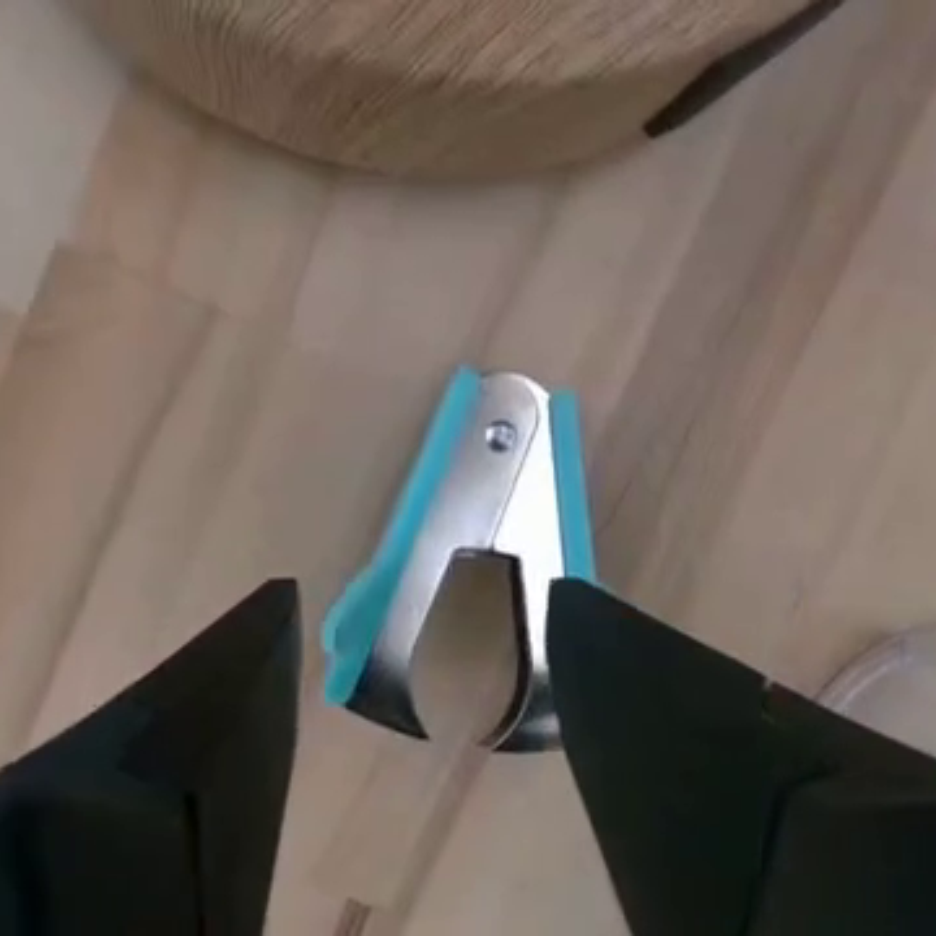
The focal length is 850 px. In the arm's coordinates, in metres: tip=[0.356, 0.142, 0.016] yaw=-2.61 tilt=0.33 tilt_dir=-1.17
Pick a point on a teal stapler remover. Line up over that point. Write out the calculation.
Teal stapler remover: pixel (482, 490)
Spot straight below the gripper: (415, 600)
Error right in the image ≈ 0.010 m
Error up in the image ≈ 0.016 m
Image right, in the arm's axes = (cos(yaw), sin(yaw)) = (cos(-2.61), sin(-2.61)) = (-0.862, -0.507)
Image up, in the arm's axes = (-sin(yaw), cos(yaw)) = (0.507, -0.862)
Move = error right × image right + error up × image up = 0.010 × (-0.862, -0.507) + 0.016 × (0.507, -0.862) = (-0.001, -0.019) m
New position = tip + move = (0.356, 0.142) + (-0.001, -0.019) = (0.355, 0.123) m
Distance to move = √((-0.001)² + (-0.019)²) = 0.019 m
Lined up to begin with (within 0.02 m)? 0.019 < 0.02, so yes
